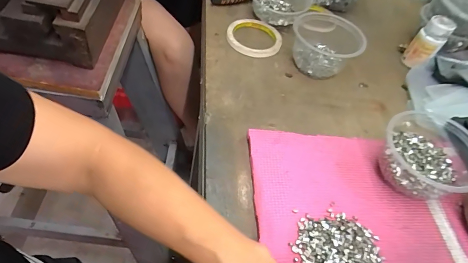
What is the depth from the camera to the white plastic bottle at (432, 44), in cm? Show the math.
Opposite edges: (447, 17), (407, 67)
Actual size across the view ≈ 11.2 cm
Apparent size = √((447 − 407)² + (67 − 17)²) = 64 px
Focal length ≈ 320 px
Distance from the camera = focal length × actual size ÷ apparent size = 320 × 11.2 ÷ 64 = 56.0 cm
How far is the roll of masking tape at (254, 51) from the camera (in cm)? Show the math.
Opposite edges: (226, 30), (281, 47)
Actual size across the view ≈ 10.2 cm
Apparent size = √((281 − 226)² + (47 − 30)²) = 58 px
Distance from the camera = focal length × actual size ÷ apparent size = 320 × 10.2 ÷ 58 = 56.3 cm
